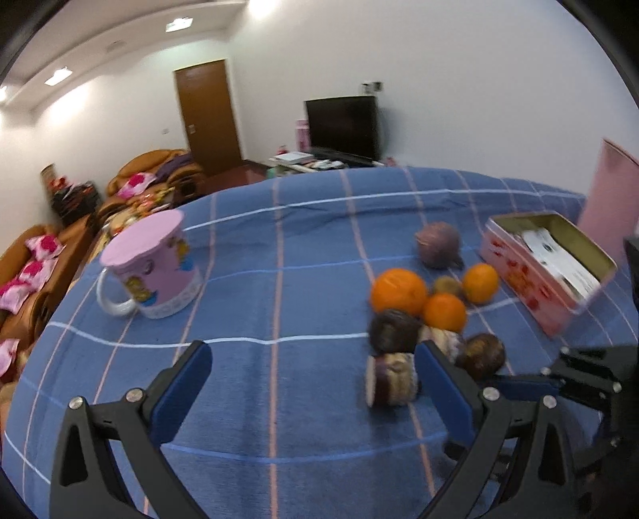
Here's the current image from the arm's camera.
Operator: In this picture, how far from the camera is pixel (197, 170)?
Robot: Around 8.7 ft.
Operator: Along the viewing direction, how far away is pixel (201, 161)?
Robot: Around 11.5 ft.
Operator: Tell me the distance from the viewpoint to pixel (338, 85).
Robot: Around 4.9 ft.
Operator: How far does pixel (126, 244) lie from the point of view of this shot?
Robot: Around 0.6 ft.
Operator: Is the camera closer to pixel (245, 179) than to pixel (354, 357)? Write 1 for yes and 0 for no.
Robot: 0
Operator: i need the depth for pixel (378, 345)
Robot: Around 0.5 ft.
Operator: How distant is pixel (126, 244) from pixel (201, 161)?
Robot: Around 13.6 ft.
